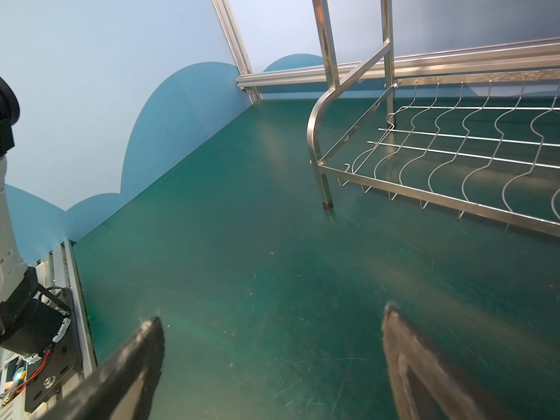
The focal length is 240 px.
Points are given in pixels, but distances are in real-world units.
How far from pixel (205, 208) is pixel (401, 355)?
18.4 in
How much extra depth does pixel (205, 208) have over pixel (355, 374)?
10.5 in
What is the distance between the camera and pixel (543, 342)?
8.5 in
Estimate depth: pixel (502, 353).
8.6 in
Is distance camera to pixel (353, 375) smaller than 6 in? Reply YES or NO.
NO
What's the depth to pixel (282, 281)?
13.0 in
